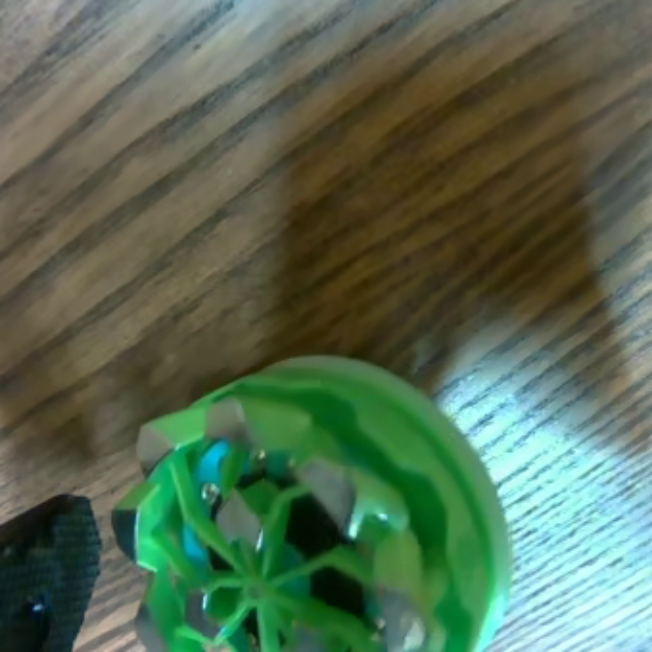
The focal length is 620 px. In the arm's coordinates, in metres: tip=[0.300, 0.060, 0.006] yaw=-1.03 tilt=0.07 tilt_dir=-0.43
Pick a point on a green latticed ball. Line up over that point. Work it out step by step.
Green latticed ball: at (323, 509)
Going straight down, the gripper lands at: (375, 466)
Error right in the image ≈ -0.009 m
Error up in the image ≈ 0.017 m (measured parallel to the ground, though from here the point appears below the landing spot)
Image right, in the arm's axes = (cos(yaw), sin(yaw)) = (cos(-1.03), sin(-1.03)) = (0.515, -0.857)
Image up, in the arm's axes = (-sin(yaw), cos(yaw)) = (0.857, 0.515)
Move = error right × image right + error up × image up = -0.009 × (0.515, -0.857) + 0.017 × (0.857, 0.515) = (0.010, 0.016) m
Goal = tip + move = (0.300, 0.060) + (0.010, 0.016) = (0.310, 0.076) m
Length of the move = √(0.010² + 0.016²) = 0.019 m
Lined up before the move (within 0.02 m)? 0.019 < 0.02, so yes
